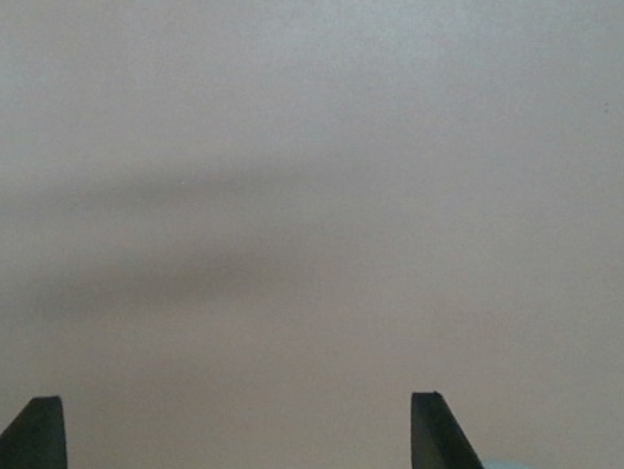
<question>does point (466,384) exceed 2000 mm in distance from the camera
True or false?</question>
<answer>false</answer>
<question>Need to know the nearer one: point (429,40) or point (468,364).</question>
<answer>point (429,40)</answer>
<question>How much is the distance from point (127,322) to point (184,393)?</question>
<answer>approx. 104 mm</answer>
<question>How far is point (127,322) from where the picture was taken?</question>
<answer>approx. 644 mm</answer>
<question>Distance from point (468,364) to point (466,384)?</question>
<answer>approx. 23 mm</answer>
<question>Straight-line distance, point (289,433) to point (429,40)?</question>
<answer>approx. 451 mm</answer>
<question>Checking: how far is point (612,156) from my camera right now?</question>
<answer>approx. 608 mm</answer>
